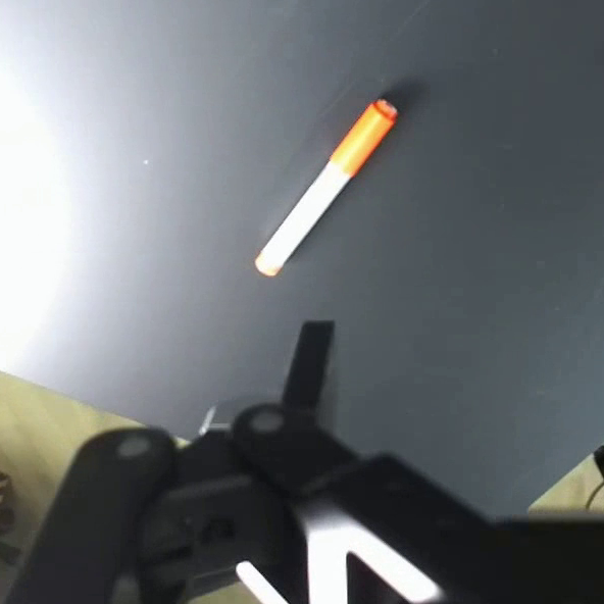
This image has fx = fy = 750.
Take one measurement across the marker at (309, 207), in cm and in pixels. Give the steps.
Real size ≈ 14.1 cm
Edges: (260, 272), (389, 103)
Size in the image = √((389 - 260)² + (272 - 103)²) = 213 px
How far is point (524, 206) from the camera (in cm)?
52.1
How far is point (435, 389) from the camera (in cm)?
61.1
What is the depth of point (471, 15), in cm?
43.7
